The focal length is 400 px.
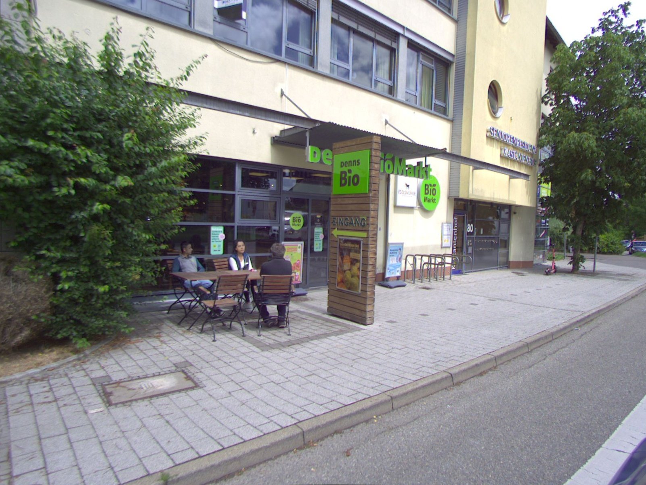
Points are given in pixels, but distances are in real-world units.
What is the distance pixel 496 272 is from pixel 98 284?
14323mm

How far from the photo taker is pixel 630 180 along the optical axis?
1439 cm

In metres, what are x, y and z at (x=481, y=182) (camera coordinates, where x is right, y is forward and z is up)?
(5.42, 13.44, 1.97)

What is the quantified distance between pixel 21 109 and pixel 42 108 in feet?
0.57

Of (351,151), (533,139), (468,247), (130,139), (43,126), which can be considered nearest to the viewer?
(43,126)

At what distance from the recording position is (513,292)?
33.5 ft

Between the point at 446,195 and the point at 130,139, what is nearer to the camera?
the point at 130,139

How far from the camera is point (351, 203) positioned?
6744 mm

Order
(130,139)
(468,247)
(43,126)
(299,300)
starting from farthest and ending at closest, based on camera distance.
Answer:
(468,247) → (299,300) → (130,139) → (43,126)

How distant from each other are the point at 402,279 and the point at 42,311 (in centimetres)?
833

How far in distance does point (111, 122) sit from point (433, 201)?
10.2 meters

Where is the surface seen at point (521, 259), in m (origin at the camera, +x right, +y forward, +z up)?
(9.34, 18.45, -0.76)

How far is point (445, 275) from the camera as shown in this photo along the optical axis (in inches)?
518

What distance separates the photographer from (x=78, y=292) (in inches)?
182

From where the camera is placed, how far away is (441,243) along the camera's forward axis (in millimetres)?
13448

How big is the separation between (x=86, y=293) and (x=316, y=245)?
5.84 metres

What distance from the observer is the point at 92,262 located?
16.0 feet

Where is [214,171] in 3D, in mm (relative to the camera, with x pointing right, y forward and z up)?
(-3739, 13966, 2362)

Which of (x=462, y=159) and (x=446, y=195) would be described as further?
(x=446, y=195)

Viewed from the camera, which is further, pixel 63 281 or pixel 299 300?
pixel 299 300

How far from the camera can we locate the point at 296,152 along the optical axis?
942 cm

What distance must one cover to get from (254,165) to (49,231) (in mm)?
4758

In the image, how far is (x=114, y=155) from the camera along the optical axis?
474 centimetres
